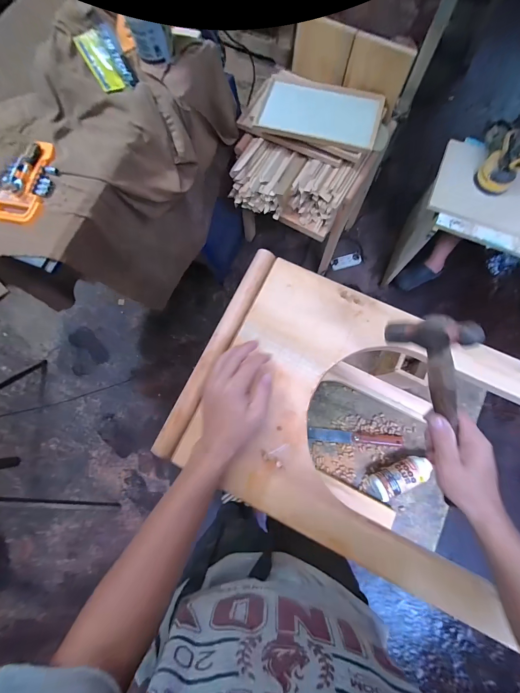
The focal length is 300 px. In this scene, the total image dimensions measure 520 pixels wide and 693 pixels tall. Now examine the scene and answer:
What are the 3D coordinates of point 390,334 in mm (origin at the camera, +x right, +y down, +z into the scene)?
(151, -14, 344)

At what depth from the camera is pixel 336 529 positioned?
0.417 meters

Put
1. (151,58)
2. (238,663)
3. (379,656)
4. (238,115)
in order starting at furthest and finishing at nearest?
1. (238,115)
2. (151,58)
3. (379,656)
4. (238,663)

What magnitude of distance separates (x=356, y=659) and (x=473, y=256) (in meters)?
1.849

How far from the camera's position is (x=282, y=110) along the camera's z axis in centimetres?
105.1

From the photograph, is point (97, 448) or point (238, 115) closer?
point (238, 115)

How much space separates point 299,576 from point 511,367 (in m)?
0.464

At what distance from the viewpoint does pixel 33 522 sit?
136.3 centimetres

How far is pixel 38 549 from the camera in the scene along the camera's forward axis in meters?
1.365

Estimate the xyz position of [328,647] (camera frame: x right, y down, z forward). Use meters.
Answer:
(0.065, 0.287, 0.283)

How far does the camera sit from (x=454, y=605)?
1.321ft

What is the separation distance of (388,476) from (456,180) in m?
1.116

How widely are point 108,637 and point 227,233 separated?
1.544 m

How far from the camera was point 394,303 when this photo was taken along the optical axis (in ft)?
5.211

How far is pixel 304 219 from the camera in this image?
114.2 cm

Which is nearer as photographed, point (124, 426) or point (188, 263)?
point (188, 263)

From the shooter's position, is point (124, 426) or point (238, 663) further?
point (124, 426)

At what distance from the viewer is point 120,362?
5.108 ft

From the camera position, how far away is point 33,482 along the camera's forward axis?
1.492 metres

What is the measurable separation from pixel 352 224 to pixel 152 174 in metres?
1.122

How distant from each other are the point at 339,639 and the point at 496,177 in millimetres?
1362

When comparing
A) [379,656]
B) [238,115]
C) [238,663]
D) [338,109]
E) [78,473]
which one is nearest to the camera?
[238,663]

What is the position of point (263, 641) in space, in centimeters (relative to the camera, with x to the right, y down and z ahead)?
(0.3, 27.7, 27.8)
